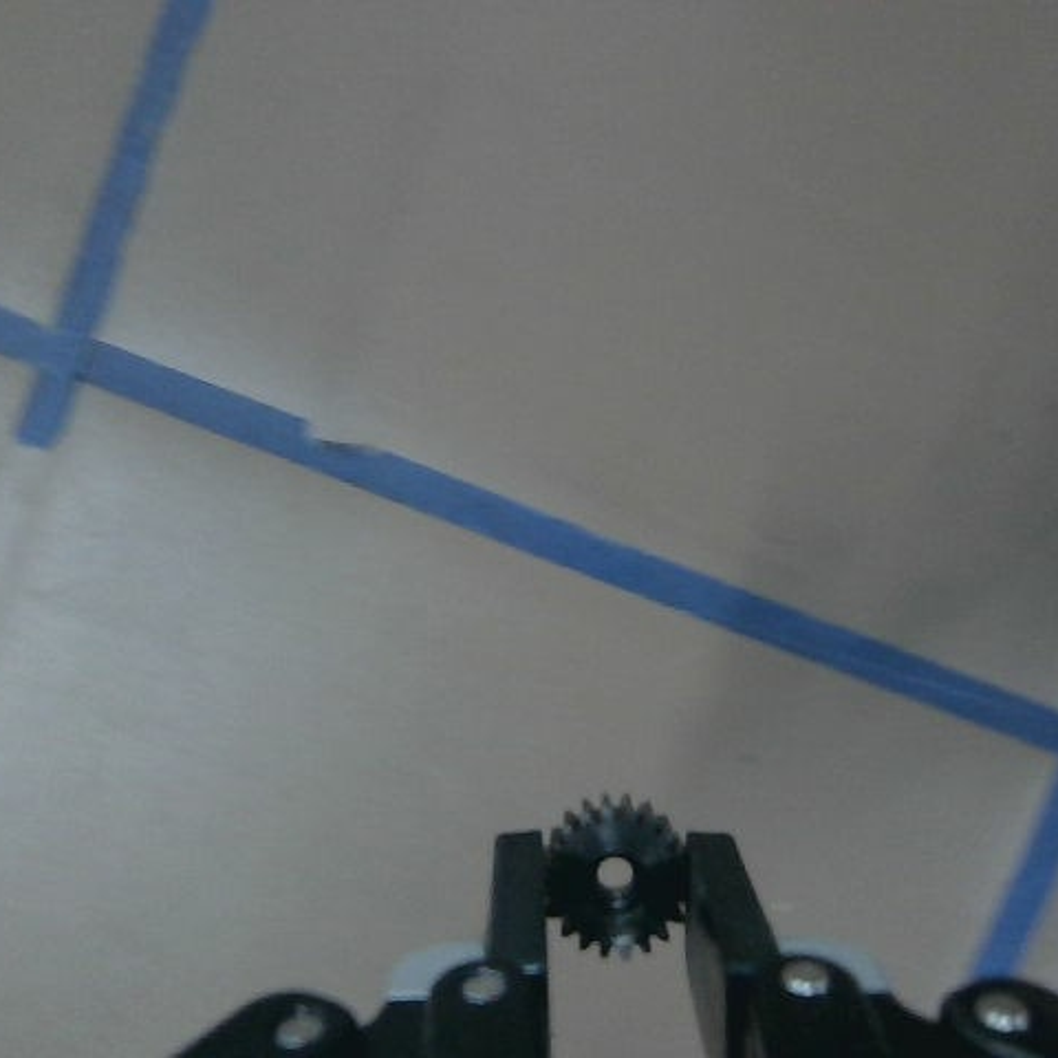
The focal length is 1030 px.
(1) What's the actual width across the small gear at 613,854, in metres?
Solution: 0.019 m
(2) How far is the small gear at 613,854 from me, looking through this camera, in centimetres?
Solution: 14.5 cm
